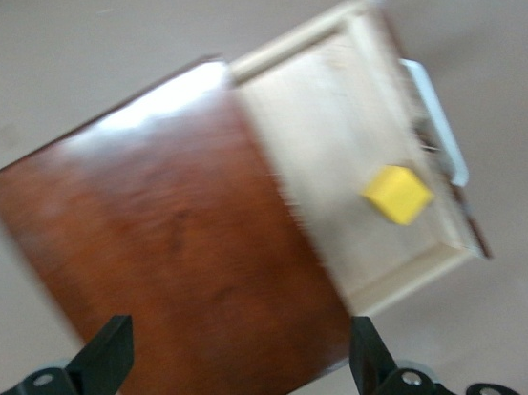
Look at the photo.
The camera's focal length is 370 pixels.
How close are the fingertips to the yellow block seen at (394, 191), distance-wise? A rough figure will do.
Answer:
0.31 m.
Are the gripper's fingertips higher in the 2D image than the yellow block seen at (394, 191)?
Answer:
No.
